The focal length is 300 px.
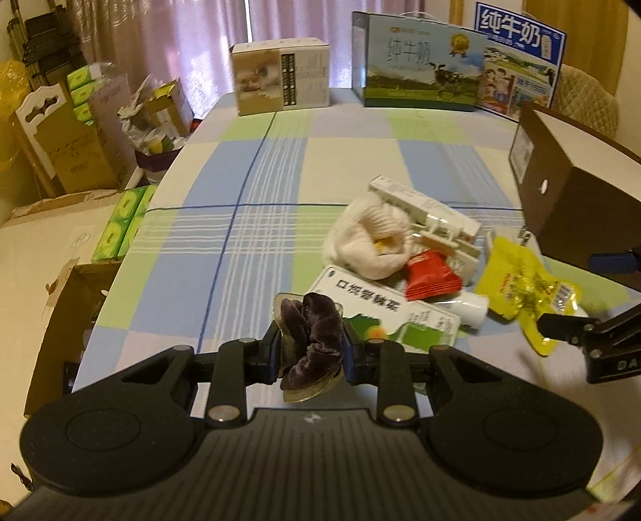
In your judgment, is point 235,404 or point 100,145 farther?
point 100,145

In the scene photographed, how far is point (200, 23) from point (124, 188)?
906mm

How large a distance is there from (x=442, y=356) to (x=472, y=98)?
0.676 m

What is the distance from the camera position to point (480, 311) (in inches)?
8.13

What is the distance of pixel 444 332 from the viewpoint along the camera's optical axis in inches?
7.59

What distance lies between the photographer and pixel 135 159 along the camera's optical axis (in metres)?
1.035

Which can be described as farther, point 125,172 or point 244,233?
point 125,172

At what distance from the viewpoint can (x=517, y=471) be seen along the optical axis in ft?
0.114

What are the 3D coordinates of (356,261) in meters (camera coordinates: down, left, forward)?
(0.004, -0.032, 0.217)

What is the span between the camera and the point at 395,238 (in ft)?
0.769

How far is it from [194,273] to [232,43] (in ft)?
4.585

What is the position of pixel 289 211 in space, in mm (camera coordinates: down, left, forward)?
(-49, 26, 333)

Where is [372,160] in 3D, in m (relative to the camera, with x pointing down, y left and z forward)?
(-0.136, -0.085, 0.406)

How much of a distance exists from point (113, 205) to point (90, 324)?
1.601 feet

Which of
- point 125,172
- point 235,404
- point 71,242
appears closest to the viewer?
point 235,404

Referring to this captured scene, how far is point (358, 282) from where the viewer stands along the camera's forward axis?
22.6 cm

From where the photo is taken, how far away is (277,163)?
40.4cm

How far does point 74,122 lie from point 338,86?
4.002ft

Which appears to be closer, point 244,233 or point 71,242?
point 244,233

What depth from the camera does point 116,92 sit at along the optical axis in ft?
2.801

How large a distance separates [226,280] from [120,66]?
5.478 ft

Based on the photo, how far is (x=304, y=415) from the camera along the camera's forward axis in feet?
0.199

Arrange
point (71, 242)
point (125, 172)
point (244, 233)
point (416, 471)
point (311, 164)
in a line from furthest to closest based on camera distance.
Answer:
point (125, 172) > point (71, 242) > point (311, 164) > point (244, 233) > point (416, 471)
